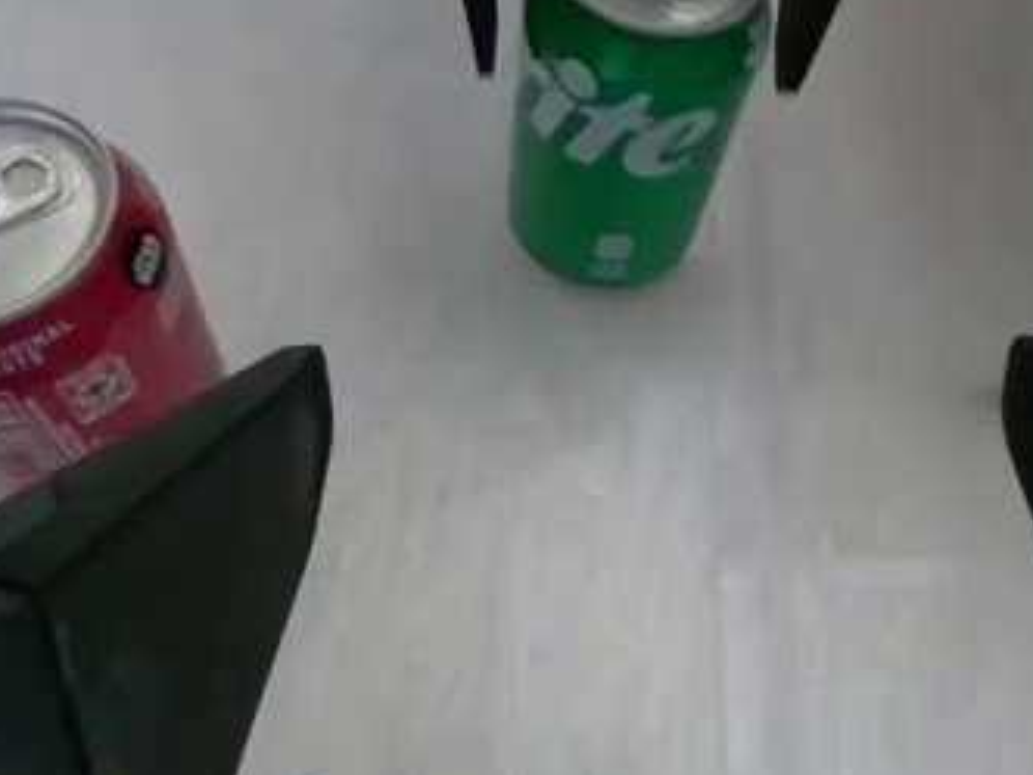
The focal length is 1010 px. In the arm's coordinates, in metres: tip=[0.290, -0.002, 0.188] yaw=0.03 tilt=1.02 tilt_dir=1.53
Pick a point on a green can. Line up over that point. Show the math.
Green can: at (642, 79)
Where the gripper would land: (533, 761)
Offset right in the picture: about 0.014 m
Offset up in the picture: about 0.133 m
Picture right, in the arm's axes = (cos(yaw), sin(yaw)) = (cos(0.03), sin(0.03)) = (1.000, 0.030)
Picture up, in the arm's axes = (-sin(yaw), cos(yaw)) = (-0.030, 1.000)
Move = offset right * picture right + offset up * picture up = 0.014 * (1.000, 0.030) + 0.133 * (-0.030, 1.000) = (0.010, 0.133) m
Goal = tip + move = (0.290, -0.002) + (0.010, 0.133) = (0.300, 0.131) m
Distance to move = sqrt(0.010^2 + 0.133^2) = 0.133 m
Already lined up (within 0.02 m)? 0.133 >= 0.02, so no
